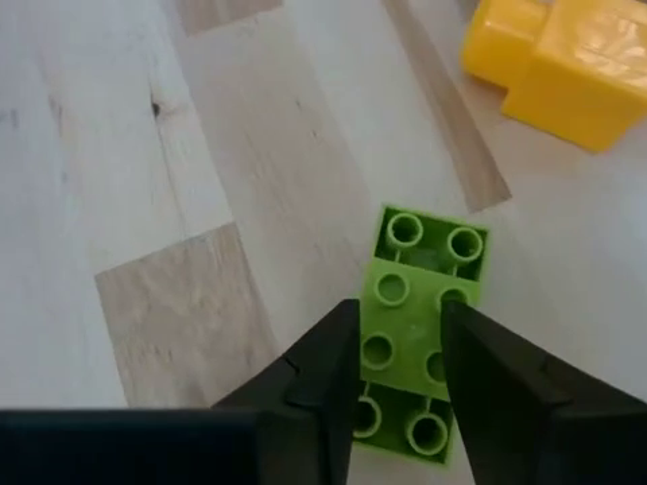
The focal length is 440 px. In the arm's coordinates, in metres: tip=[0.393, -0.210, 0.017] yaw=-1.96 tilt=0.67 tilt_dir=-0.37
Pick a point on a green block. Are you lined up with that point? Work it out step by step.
Green block: pixel (418, 317)
Going straight down, the gripper lands at: (404, 322)
Error right in the picture ≈ 0.003 m
Error up in the picture ≈ 0.001 m
Picture right, in the arm's axes = (cos(yaw), sin(yaw)) = (cos(-1.96), sin(-1.96)) = (-0.379, -0.925)
Picture up, in the arm's axes = (-sin(yaw), cos(yaw)) = (0.925, -0.379)
Move = error right × picture right + error up × picture up = 0.003 × (-0.379, -0.925) + 0.001 × (0.925, -0.379) = (0.000, -0.003) m
New position = tip + move = (0.393, -0.210) + (0.000, -0.003) = (0.393, -0.213) m
Distance to move = √(0.000² + (-0.003)²) = 0.003 m
Lined up (within 0.02 m)? 0.003 < 0.02, so yes
